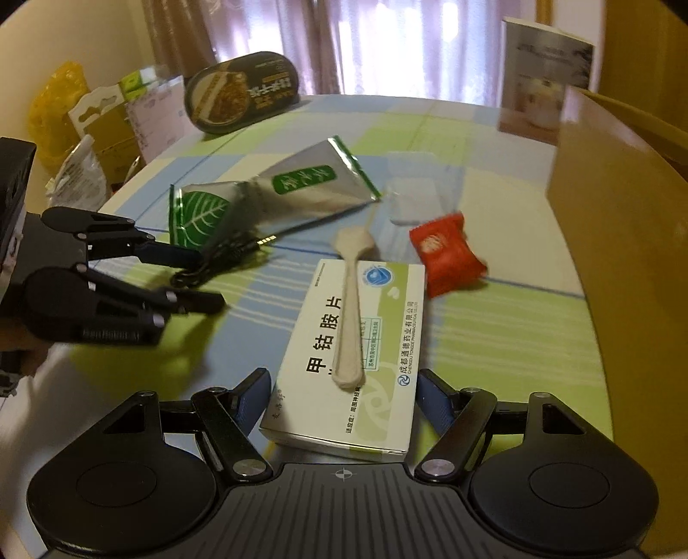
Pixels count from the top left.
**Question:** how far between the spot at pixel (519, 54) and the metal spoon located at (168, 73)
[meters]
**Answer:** can't see any metal spoon

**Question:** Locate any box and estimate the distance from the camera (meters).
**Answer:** (391, 358), 0.137 metres

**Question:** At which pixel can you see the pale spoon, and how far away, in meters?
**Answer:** (351, 310), 0.160 metres

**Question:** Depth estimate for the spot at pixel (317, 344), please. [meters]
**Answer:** about 0.149 metres

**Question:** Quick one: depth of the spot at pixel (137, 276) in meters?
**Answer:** about 0.263 metres

